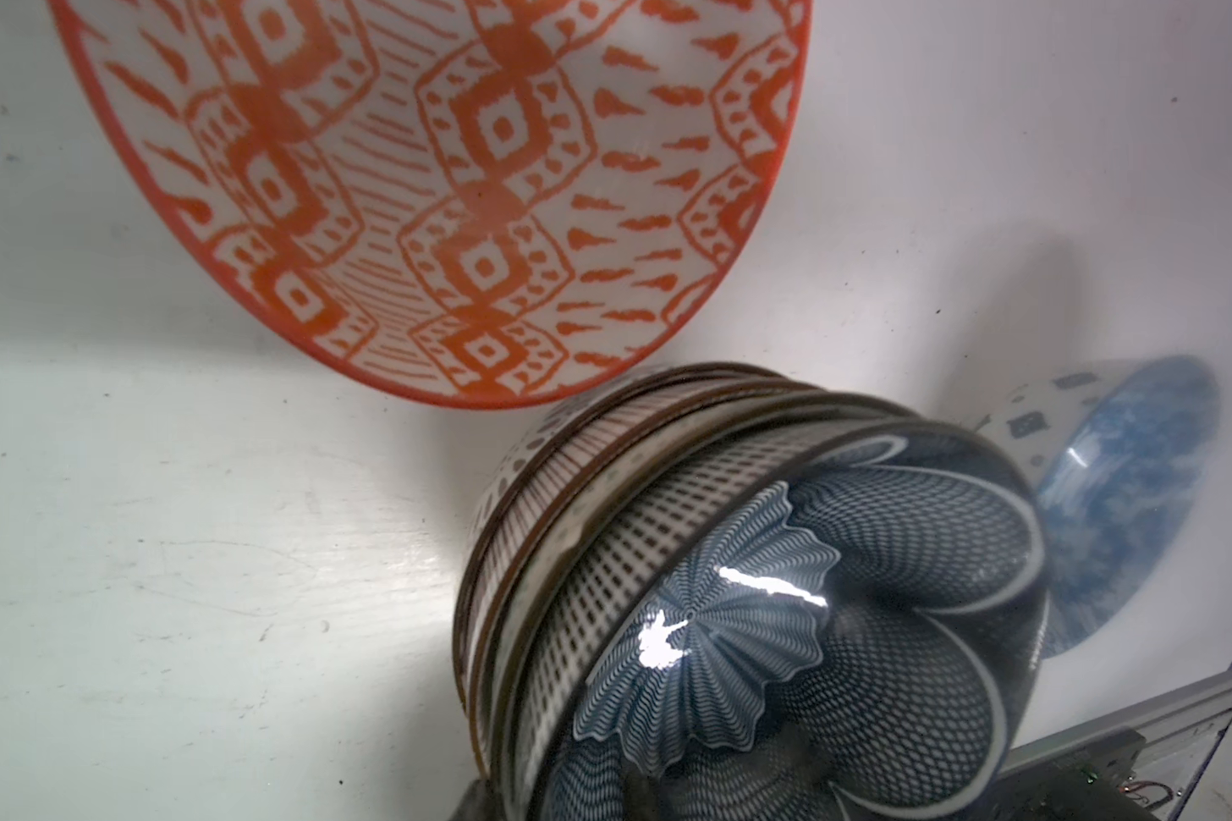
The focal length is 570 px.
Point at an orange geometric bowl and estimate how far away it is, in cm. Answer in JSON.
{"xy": [462, 173], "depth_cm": 13.4}
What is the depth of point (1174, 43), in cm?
22.1
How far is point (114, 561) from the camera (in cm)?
14.5
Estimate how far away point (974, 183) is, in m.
0.207
